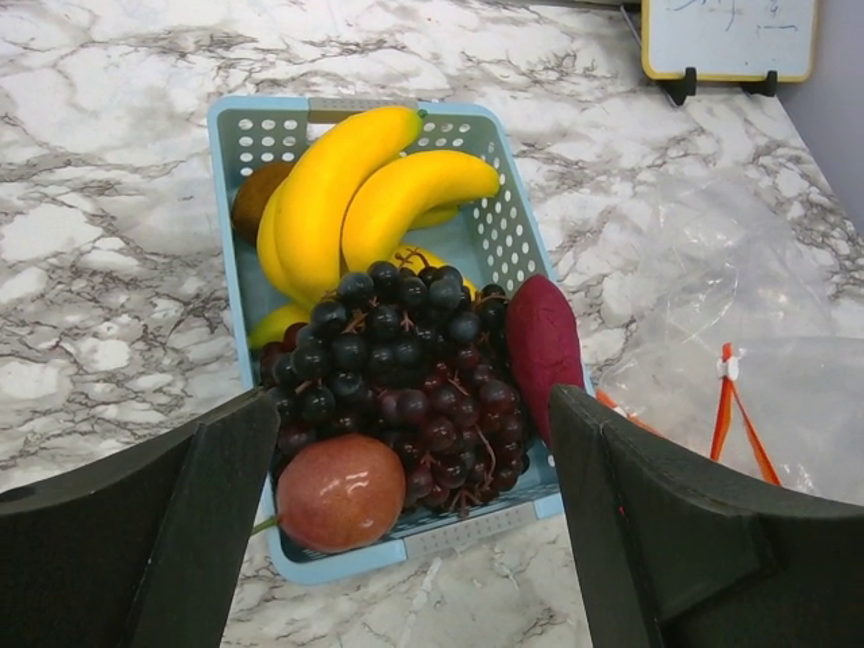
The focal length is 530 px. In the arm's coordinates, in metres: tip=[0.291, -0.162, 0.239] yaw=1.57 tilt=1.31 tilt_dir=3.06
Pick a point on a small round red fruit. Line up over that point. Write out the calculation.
Small round red fruit: at (340, 490)
Spot straight below the gripper: (343, 467)
Gap right in the image ≈ -0.001 m
Gap up in the image ≈ -0.010 m
Image right, in the arm's axes = (cos(yaw), sin(yaw)) = (cos(1.57), sin(1.57)) = (0.001, 1.000)
Image up, in the arm's axes = (-sin(yaw), cos(yaw)) = (-1.000, 0.001)
Move = gap right × image right + gap up × image up = -0.001 × (0.001, 1.000) + (-0.010) × (-1.000, 0.001) = (0.010, -0.001) m
Target = tip + move = (0.291, -0.162) + (0.010, -0.001) = (0.301, -0.163) m
Distance to move = √(0.010² + (-0.001)²) = 0.010 m
Lined up to begin with (within 0.02 m)? 0.010 < 0.02, so yes
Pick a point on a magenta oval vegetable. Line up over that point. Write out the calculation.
Magenta oval vegetable: at (540, 338)
Spot straight below the gripper: (343, 467)
Gap right in the image ≈ 0.112 m
Gap up in the image ≈ 0.081 m
Image right, in the arm's axes = (cos(yaw), sin(yaw)) = (cos(1.57), sin(1.57)) = (0.001, 1.000)
Image up, in the arm's axes = (-sin(yaw), cos(yaw)) = (-1.000, 0.001)
Move = gap right × image right + gap up × image up = 0.112 × (0.001, 1.000) + 0.081 × (-1.000, 0.001) = (-0.081, 0.112) m
Target = tip + move = (0.291, -0.162) + (-0.081, 0.112) = (0.210, -0.050) m
Distance to move = √((-0.081)² + 0.112²) = 0.138 m
Lined up to begin with (within 0.02 m)? 0.138 ≥ 0.02, so no
